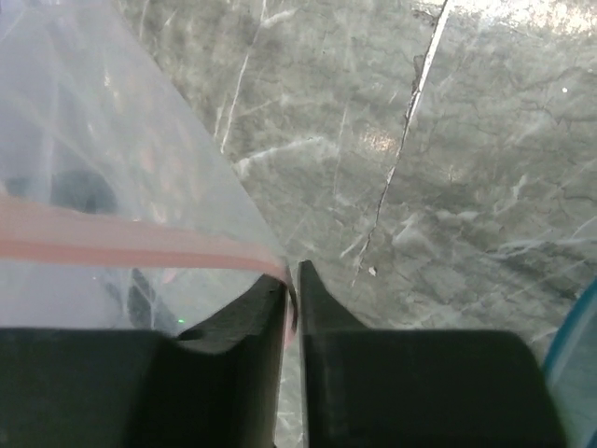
Is the camera more than 0.1 m away from point [376, 144]? (yes/no)
Answer:
yes
From where this photo was taken, how far away is point [376, 158] (metres)? Tell me briefly.
Answer:
Point [376, 158] sits 0.183 m from the camera.
Along the viewing direction, how far away is point [259, 147] (metres)? Tell me briefly.
Answer:
From the lens, point [259, 147] is about 0.247 m away.
How far away does point [246, 182] sit from the point where this was shot (metres)? Tell me briefly.
Answer:
Point [246, 182] has a depth from the camera of 0.269 m.
What's the z-distance of point [523, 100] from the camera (metres)? Tell me briefly.
Answer:
Looking through the camera, point [523, 100] is about 0.132 m away.
